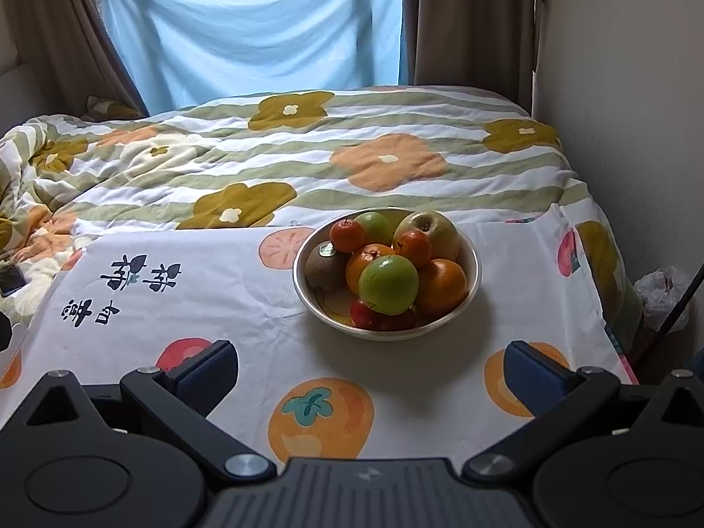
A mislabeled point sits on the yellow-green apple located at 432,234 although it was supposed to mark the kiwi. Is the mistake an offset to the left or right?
right

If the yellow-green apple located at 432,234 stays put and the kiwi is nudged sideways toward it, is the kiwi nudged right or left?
right

